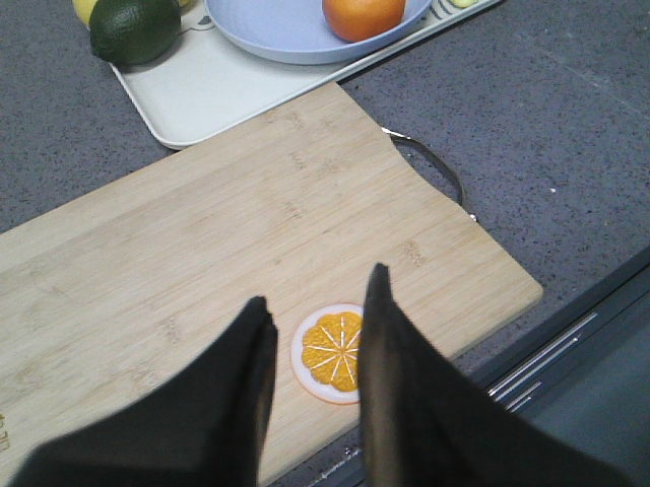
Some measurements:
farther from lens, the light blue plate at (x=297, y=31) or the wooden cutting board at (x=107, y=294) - the light blue plate
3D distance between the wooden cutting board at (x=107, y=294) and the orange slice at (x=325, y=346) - 146 mm
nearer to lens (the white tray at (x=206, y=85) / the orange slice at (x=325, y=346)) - the orange slice
